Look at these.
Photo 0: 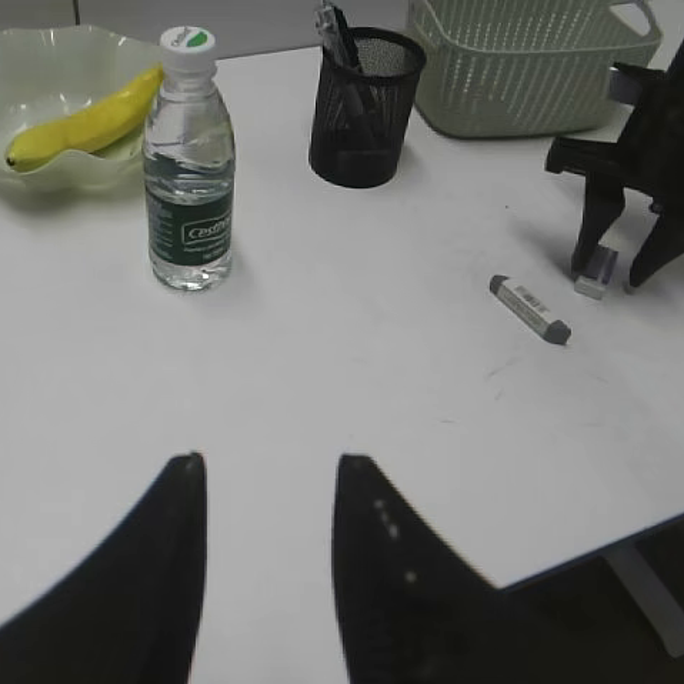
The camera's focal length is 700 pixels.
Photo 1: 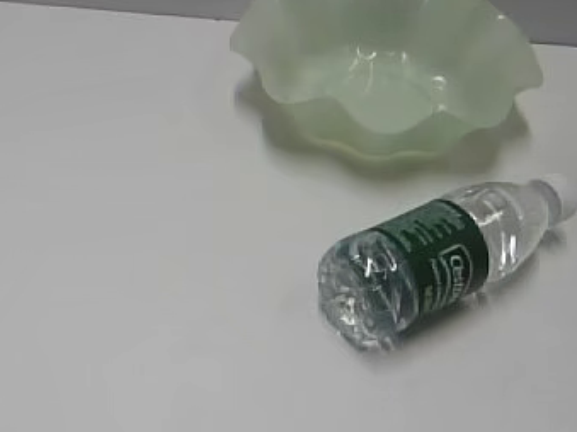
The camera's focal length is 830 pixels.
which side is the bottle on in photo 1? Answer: right
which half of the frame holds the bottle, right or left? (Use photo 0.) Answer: left
